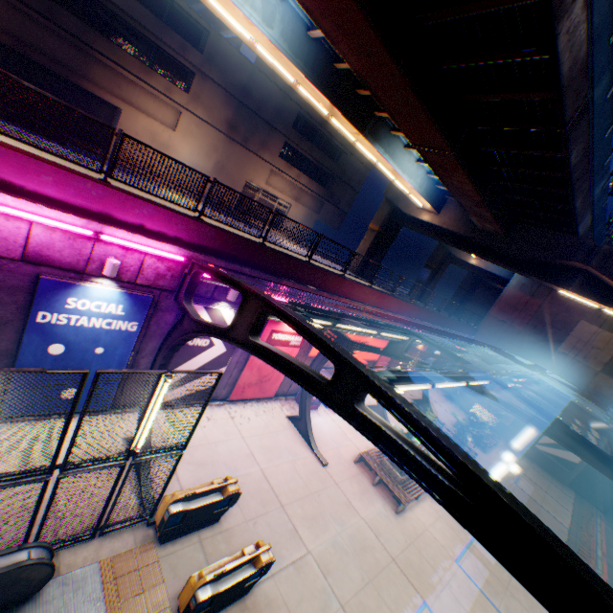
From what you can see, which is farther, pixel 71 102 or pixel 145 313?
pixel 71 102

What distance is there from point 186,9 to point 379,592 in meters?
34.1

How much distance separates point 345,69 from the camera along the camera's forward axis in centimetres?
1355

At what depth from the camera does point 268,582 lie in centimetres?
808

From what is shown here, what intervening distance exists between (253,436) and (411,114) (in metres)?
14.1

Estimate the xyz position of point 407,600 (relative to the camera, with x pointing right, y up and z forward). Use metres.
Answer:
(3.13, -9.11, 9.51)

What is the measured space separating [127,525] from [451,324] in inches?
973

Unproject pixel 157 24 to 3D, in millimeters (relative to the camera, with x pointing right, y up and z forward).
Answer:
(-10379, 19657, 21359)

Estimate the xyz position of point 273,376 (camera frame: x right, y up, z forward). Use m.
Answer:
(-1.57, -3.35, 14.59)

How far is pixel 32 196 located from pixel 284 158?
2951 cm

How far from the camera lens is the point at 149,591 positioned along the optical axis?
679cm

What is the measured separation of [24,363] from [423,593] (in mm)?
13812

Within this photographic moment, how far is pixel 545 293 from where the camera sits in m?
27.4

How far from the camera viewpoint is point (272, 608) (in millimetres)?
7609

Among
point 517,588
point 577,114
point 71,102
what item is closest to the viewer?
point 577,114

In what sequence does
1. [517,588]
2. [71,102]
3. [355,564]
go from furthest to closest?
1. [71,102]
2. [517,588]
3. [355,564]

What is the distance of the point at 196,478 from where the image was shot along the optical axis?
32.0 feet

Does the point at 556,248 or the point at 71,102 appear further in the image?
the point at 71,102

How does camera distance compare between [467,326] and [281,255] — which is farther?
[467,326]

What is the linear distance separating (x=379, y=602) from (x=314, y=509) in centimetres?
305

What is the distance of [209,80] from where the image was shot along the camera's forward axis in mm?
24719

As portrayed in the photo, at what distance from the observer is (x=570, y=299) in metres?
26.2
